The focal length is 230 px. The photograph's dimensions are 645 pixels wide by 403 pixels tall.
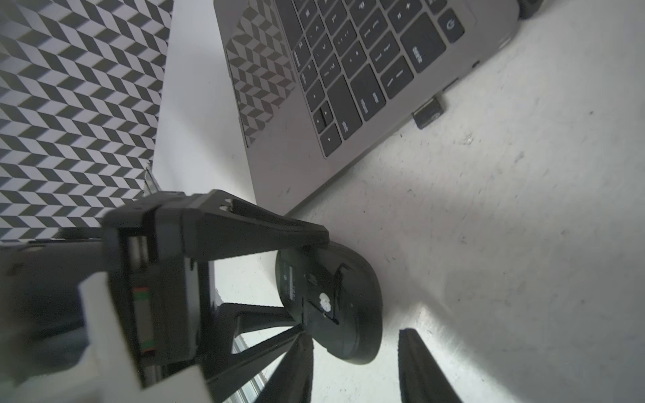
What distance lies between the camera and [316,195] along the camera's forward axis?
16.9 centimetres

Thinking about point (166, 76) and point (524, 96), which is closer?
point (524, 96)

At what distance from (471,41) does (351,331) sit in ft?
0.49

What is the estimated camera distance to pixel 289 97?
18.5cm

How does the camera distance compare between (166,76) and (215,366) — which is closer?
(215,366)

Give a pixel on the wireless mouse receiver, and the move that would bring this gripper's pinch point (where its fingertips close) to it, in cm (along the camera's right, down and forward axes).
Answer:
[430,112], offset (5.0, -9.6, 2.0)

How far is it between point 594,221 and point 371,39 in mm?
135

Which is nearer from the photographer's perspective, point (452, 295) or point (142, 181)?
point (452, 295)

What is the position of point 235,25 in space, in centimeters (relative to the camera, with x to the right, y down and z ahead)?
(-10.4, -18.5, 24.5)

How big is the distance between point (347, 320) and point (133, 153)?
0.61 metres

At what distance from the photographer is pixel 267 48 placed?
0.674ft

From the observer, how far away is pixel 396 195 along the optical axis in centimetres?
13.1

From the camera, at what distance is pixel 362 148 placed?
14.0cm

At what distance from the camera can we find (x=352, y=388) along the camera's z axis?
150 mm

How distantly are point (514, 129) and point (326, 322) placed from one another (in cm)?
13.5

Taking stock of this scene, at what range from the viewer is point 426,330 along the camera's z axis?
0.12 meters

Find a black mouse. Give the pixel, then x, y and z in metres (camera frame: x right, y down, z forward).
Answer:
(349, 296), at (0.010, 0.046, 0.126)

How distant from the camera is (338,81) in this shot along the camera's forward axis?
151 mm

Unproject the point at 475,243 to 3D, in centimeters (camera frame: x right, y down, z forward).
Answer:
(6.9, 1.6, 10.7)
